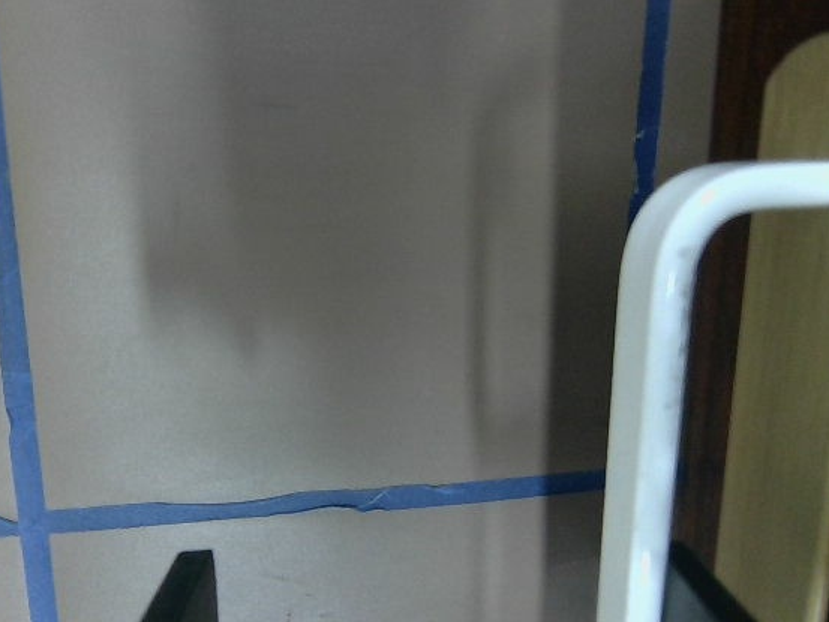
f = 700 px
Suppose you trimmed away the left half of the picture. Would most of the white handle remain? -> Yes
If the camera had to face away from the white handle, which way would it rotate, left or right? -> Left
